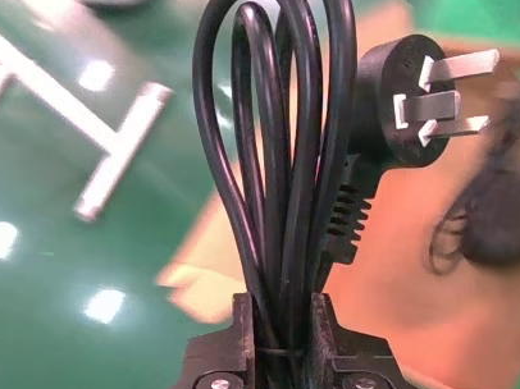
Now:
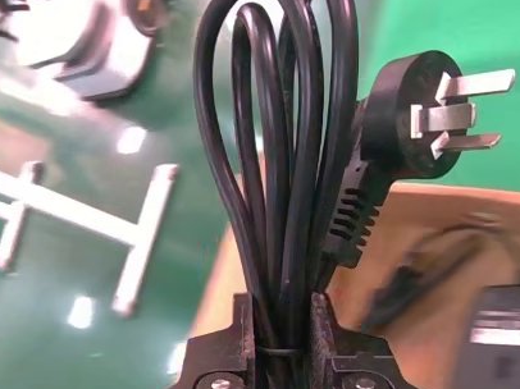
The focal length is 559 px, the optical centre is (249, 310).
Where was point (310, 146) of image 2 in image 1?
moved
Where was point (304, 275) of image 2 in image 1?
on the gripper
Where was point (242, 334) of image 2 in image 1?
on the gripper
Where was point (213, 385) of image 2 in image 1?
on the gripper
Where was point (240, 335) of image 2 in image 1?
on the gripper
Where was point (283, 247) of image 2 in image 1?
on the gripper
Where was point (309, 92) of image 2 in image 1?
on the gripper
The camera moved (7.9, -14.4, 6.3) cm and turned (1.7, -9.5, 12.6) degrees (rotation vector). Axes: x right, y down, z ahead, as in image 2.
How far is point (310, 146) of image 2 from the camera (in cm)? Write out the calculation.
Same point in image 1: it moved, so can't triangulate
Depth by eye ~ 14.2 cm
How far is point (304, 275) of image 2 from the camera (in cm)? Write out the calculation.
Same point in image 1: it moves with the camera, so can't triangulate
Depth by eye ~ 15.3 cm
